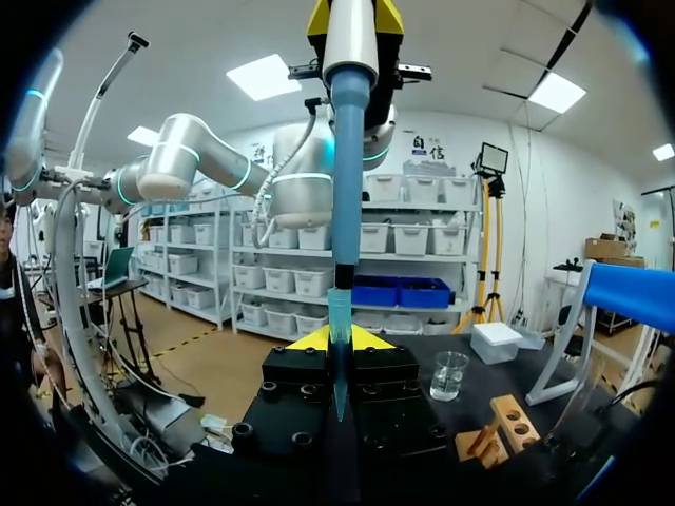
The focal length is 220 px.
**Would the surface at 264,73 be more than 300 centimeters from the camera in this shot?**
no

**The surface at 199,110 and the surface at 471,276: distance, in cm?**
Just about 378.6 centimeters.

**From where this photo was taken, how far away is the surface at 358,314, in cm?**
I'd say 208.0 centimeters.

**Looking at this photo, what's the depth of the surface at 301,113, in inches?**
That's 95.1 inches.

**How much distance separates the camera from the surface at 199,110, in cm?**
Around 203.0 centimeters.

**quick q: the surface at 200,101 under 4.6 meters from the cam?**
yes

